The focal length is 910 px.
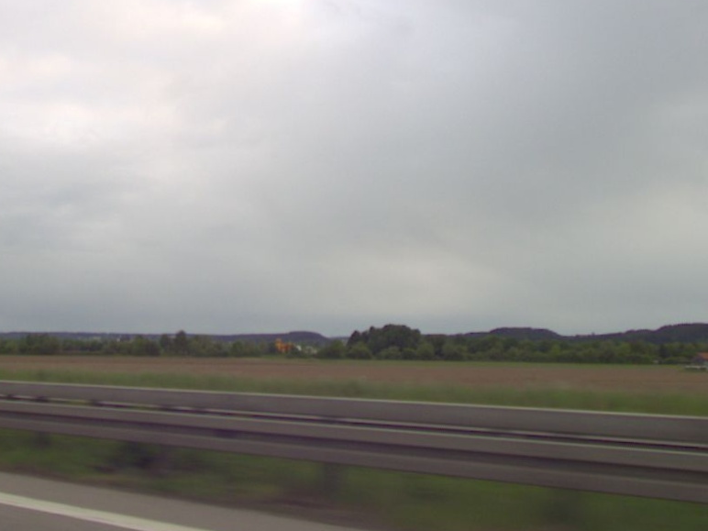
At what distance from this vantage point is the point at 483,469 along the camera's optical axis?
22.4ft

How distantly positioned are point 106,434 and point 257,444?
6.25 feet

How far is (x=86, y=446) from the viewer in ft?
34.4

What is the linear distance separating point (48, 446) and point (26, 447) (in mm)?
427

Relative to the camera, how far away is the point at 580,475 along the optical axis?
6.53 metres

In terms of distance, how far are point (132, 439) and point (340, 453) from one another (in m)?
2.39

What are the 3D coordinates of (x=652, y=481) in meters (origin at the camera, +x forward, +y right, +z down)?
(6.28, 1.89, 1.37)

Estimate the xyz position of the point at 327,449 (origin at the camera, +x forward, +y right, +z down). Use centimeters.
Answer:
(759, -23, 148)

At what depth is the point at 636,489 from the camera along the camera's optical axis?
248 inches

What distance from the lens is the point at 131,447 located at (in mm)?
9745

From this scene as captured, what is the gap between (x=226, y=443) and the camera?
321 inches

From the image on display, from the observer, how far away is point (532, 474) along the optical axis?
6.65 m

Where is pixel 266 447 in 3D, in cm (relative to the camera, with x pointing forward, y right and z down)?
(779, -76, 151)

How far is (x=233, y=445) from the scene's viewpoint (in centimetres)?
797

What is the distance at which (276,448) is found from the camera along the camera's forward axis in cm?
777

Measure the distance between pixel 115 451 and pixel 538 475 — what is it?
19.8ft
